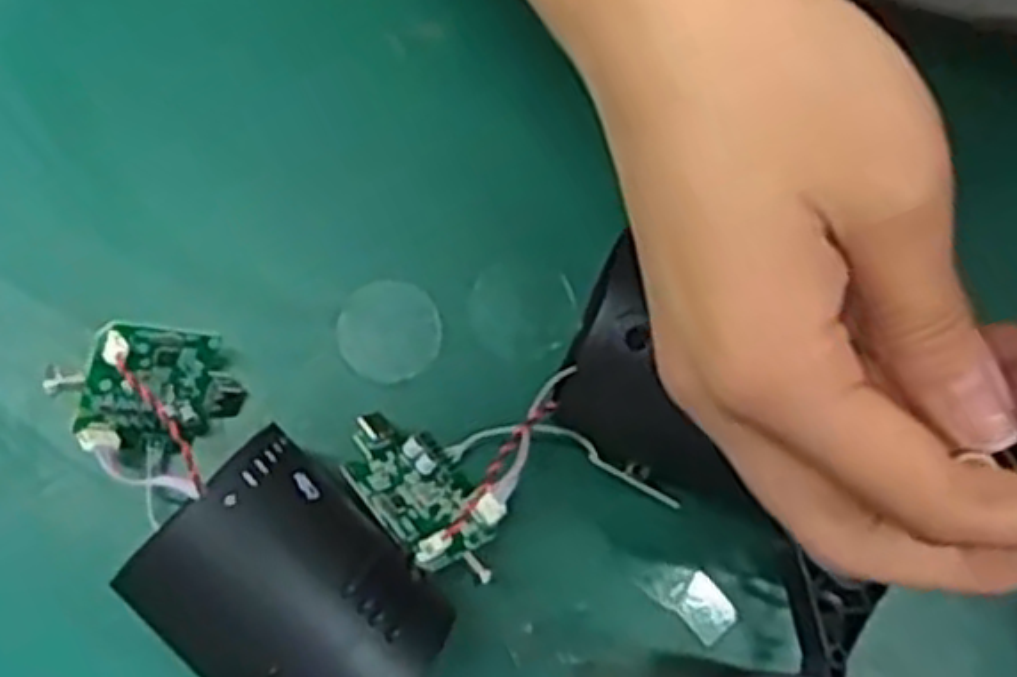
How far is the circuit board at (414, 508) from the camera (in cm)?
30.4
